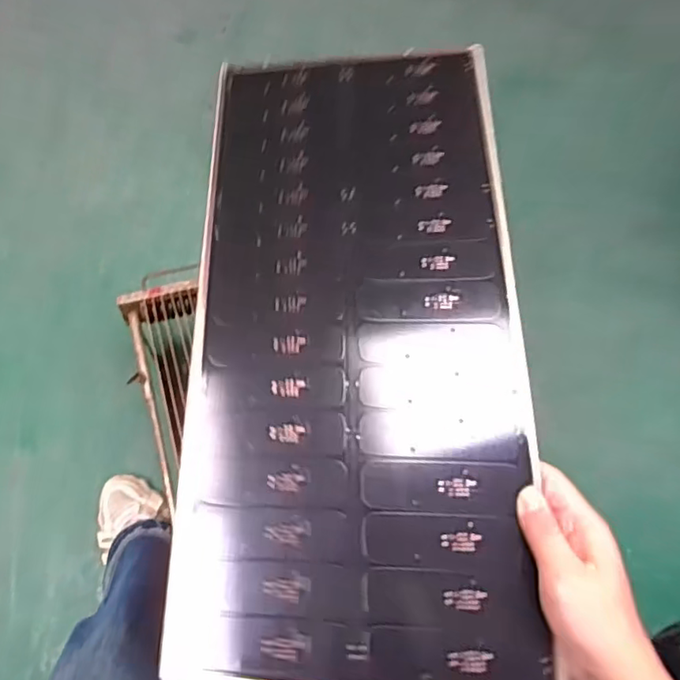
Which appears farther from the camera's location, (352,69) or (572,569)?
(352,69)

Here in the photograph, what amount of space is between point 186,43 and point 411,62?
1177 millimetres

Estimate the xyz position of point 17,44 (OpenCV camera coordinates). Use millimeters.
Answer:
(-873, -801, 1407)

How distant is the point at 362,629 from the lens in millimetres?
398

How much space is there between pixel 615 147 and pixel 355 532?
1.296m

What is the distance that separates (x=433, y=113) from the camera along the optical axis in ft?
1.692

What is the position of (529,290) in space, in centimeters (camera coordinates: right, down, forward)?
(41.8, -11.8, 137.3)

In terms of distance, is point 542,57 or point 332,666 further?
point 542,57

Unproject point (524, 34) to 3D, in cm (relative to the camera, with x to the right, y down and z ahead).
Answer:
(49.0, -82.4, 156.6)

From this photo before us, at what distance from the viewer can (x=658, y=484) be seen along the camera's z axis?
47.61 inches

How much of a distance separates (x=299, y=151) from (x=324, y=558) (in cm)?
33.1

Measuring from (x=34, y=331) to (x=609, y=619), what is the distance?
1.016 meters

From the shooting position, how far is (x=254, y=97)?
52.8 cm

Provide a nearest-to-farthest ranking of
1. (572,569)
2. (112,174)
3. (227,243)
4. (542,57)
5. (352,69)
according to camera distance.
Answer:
1. (572,569)
2. (227,243)
3. (352,69)
4. (112,174)
5. (542,57)

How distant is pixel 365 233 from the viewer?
0.479m

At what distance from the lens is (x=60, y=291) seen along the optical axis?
1098 millimetres

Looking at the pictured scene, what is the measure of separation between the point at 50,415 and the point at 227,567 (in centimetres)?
74.0

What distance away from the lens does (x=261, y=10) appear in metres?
1.566

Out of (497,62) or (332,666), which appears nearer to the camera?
(332,666)

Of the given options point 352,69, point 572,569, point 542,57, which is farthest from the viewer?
point 542,57

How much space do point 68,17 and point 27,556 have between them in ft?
4.673

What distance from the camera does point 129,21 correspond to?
4.919ft

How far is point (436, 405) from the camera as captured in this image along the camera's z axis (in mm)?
434
